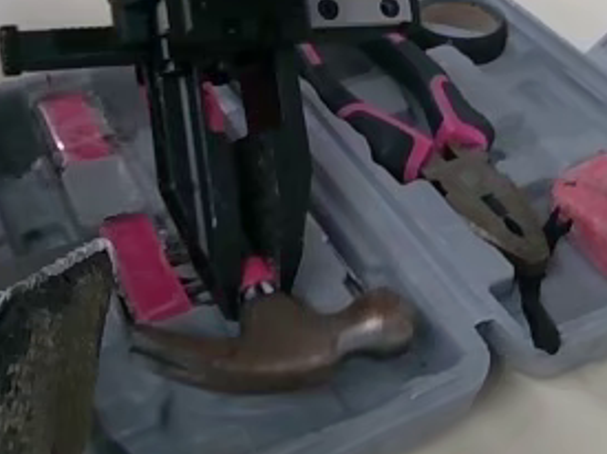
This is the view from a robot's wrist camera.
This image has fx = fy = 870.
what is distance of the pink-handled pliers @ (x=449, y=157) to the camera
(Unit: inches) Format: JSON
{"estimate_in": 12.3}
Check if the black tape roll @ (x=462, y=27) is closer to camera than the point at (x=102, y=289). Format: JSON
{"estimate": false}
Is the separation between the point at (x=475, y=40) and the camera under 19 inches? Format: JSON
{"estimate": true}
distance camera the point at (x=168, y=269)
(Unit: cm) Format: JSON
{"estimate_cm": 26.3}
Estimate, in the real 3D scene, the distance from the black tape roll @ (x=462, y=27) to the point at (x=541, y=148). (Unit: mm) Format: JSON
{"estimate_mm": 86}
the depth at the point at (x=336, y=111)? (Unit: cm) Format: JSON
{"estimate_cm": 33.0}
